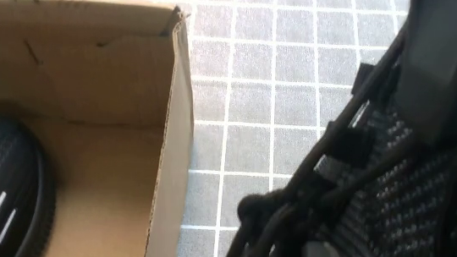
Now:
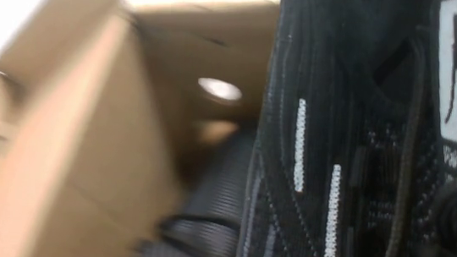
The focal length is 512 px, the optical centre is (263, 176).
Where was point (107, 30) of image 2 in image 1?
out of view
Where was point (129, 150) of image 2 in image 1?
out of view
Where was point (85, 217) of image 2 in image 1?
out of view
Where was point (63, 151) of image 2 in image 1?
out of view
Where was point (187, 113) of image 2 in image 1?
out of view
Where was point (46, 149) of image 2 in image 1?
out of view
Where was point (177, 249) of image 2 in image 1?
out of view
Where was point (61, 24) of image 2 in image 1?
out of view
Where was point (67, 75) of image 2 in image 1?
out of view
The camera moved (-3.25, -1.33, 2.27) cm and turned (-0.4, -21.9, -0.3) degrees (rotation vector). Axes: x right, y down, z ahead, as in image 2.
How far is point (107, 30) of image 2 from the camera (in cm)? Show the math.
In image 1: out of view, so can't triangulate
Estimated depth ≈ 35.7 cm
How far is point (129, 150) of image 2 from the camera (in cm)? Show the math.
In image 1: out of view, so can't triangulate
Estimated depth ≈ 35.4 cm
